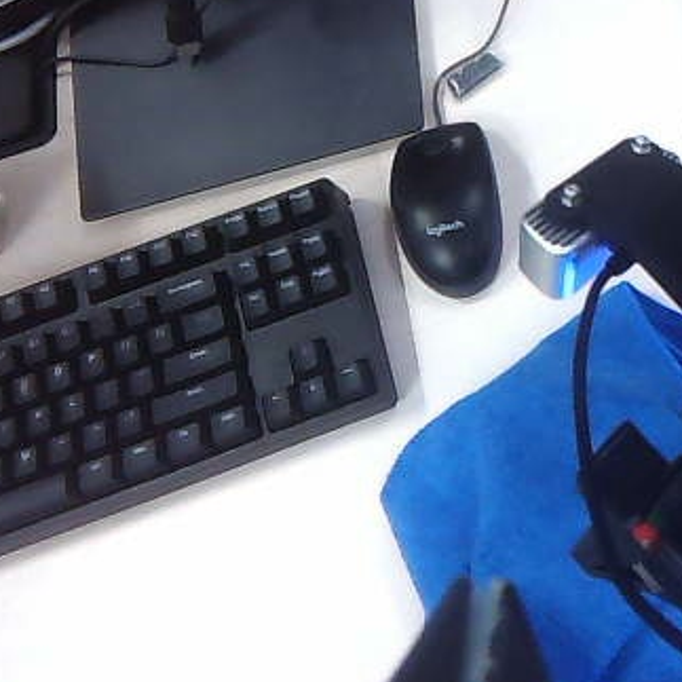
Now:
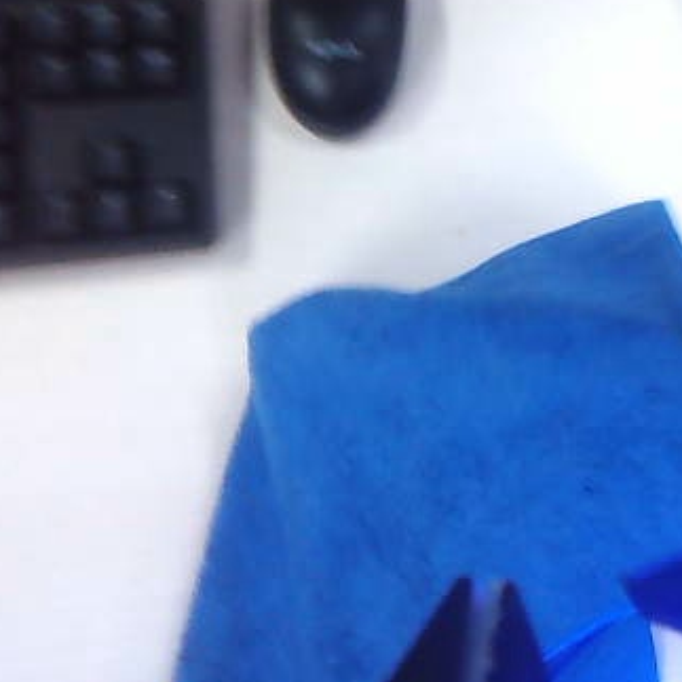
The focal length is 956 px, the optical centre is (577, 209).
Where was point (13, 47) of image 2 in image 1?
[222, 292]
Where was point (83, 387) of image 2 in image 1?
[321, 537]
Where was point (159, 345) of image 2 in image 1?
[369, 491]
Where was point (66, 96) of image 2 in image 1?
[266, 317]
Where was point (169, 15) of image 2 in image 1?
[324, 238]
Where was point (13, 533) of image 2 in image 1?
[291, 664]
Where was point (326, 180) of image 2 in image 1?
[467, 330]
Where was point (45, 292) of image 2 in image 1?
[282, 470]
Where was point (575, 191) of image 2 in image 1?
hidden
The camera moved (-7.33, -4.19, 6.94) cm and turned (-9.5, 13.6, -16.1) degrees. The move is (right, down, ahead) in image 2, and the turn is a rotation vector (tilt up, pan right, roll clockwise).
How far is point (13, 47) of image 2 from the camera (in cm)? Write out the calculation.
Match in image 1: (222, 292)
Lens distortion: small
Without the rotation = (222, 292) rotated by (9.5, -13.6, 16.1) degrees = (-56, -16)
Shift in x = -56 − 13 = -69 px
Pixels from centre = -56 − 577 = -633 px
Depth = (focal length × move right − pixels from centre × move ahead) / shift = (956 × (-7.33) − (-633) × 6.94) / (-69) = (-7007.48 − (-4393.02)) / (-69) = -2614.46 / (-69) = 37.9 cm
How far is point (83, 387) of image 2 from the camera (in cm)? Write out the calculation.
Match in image 1: (321, 537)
Lens distortion: small
Without the rotation = (321, 537) rotated by (9.5, -13.6, 16.1) degrees = (6, 273)
Shift in y = 273 − 387 = -114 px
Pixels from centre = 273 − 209 = 64 px
Depth = (focal length × move down − pixels from centre × move ahead) / shift = (956 × (-4.19) − 64 × 6.94) / (-114) = (-4005.64 − 444.16) / (-114) = -4449.8 / (-114) = 39.0 cm
